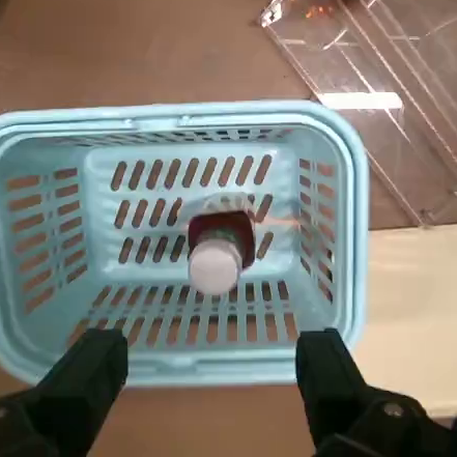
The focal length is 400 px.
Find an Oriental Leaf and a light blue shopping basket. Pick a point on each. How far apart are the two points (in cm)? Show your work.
Oriental Leaf: at (217, 254), depth: about 29.7 cm
Light blue shopping basket: at (349, 197), depth: about 31.4 cm
Offset across the image: about 11.1 cm
Depth offset = 31.4 - 29.7 = 1.7 cm
Straight-line distance = sqrt(offset across the image^2 + depth offset^2) = sqrt(11.1^2 + 1.7^2) = 11.2 cm
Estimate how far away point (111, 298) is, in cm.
46.2
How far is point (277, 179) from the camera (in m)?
0.49
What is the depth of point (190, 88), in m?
0.47
